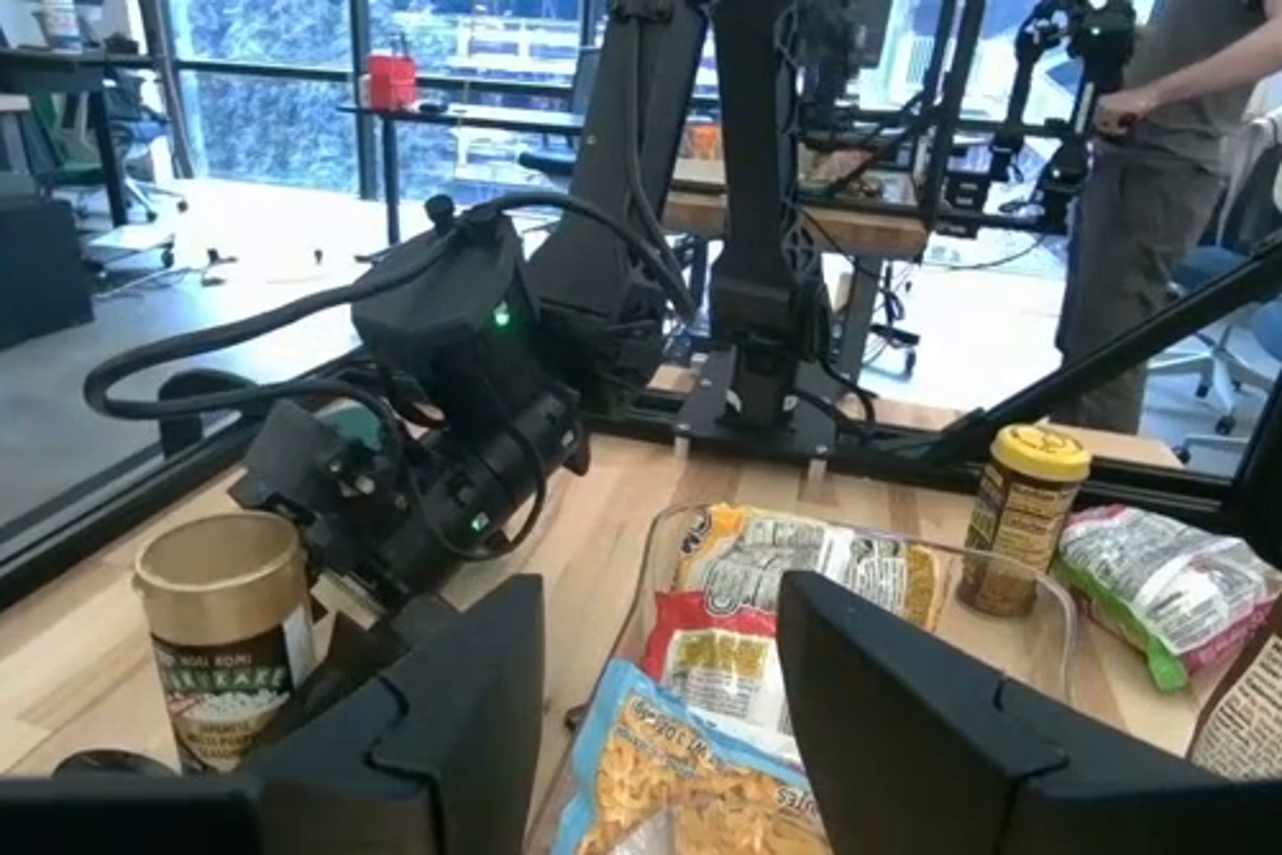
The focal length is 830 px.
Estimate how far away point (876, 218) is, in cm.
181.9
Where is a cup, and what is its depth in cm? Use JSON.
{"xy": [203, 625], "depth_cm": 28.7}
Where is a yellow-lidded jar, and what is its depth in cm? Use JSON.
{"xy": [1040, 464], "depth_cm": 45.0}
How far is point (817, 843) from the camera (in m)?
0.203
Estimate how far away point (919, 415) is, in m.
0.755
